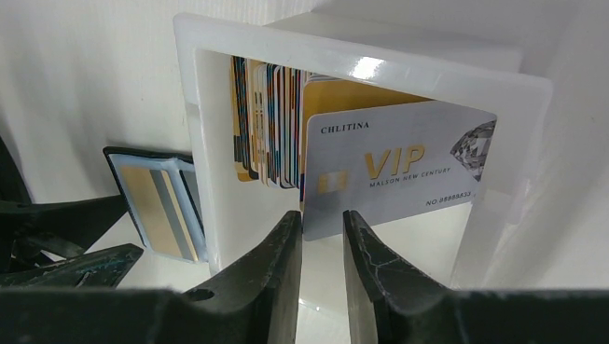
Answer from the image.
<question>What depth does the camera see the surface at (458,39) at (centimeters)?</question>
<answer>16.5</answer>
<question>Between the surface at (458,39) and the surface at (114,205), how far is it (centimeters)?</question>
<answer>30.8</answer>
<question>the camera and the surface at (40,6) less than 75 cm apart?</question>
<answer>Yes.</answer>
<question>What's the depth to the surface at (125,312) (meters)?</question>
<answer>0.034</answer>
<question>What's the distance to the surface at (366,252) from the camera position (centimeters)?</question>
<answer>9.9</answer>
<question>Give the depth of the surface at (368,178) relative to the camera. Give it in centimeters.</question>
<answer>15.0</answer>
